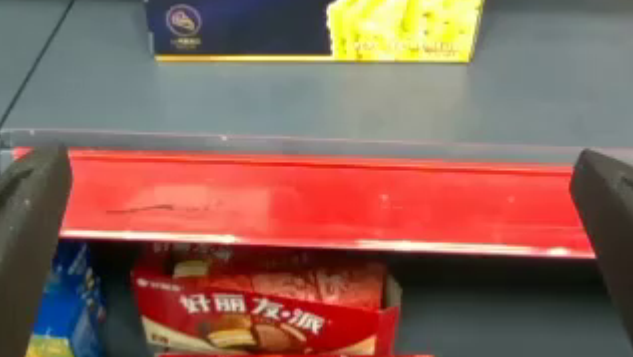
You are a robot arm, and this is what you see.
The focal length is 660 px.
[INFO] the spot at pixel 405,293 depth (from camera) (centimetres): 72.5
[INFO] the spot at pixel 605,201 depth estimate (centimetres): 11.6
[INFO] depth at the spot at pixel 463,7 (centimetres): 33.5
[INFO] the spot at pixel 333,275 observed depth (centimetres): 59.8
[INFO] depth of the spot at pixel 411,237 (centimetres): 30.4
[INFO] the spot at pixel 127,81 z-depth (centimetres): 33.2
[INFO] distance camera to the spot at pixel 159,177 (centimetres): 29.7
